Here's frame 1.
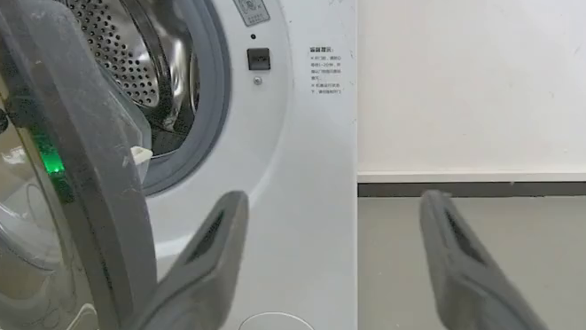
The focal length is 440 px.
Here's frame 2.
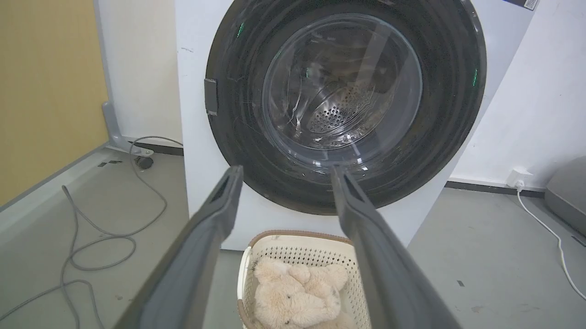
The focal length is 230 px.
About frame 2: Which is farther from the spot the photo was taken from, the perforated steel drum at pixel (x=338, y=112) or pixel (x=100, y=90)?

pixel (x=100, y=90)

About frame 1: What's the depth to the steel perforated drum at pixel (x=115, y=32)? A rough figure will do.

856mm

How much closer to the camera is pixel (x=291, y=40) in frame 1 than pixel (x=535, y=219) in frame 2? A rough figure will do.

620mm

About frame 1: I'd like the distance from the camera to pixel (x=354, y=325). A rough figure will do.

585mm

